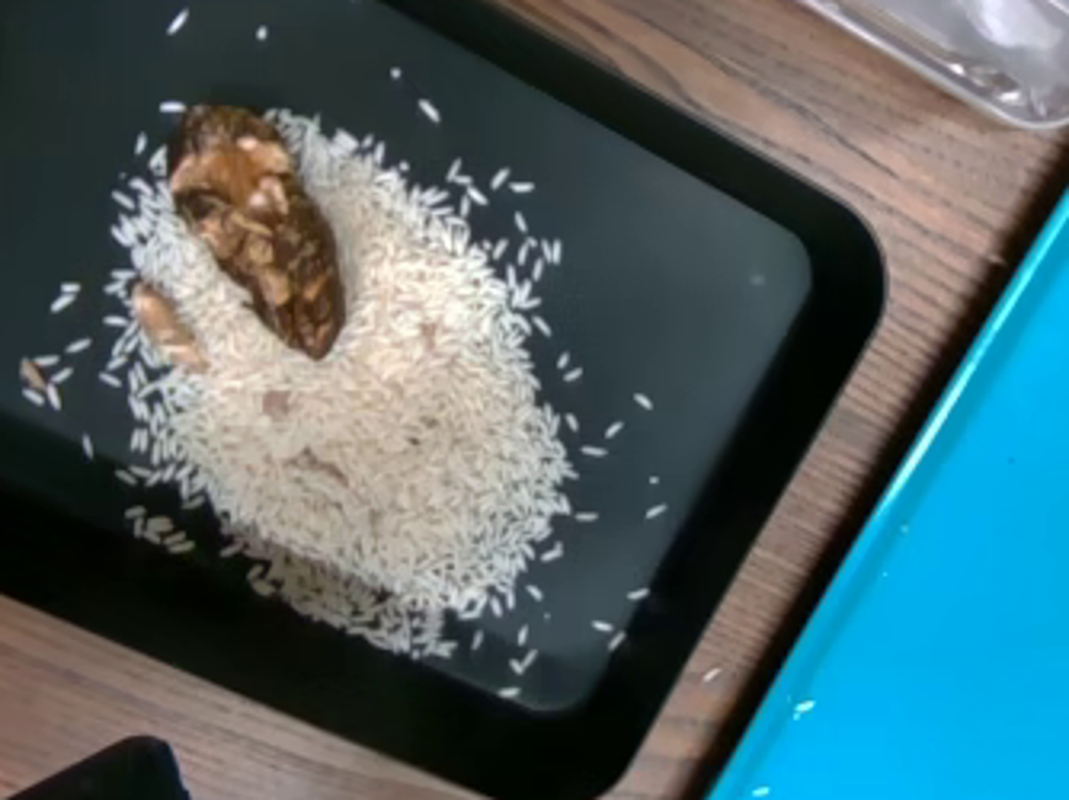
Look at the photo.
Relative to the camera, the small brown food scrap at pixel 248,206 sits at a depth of 259 mm.
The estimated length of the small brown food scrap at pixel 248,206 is 65 mm.
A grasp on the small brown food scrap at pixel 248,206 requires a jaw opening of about 27 mm.
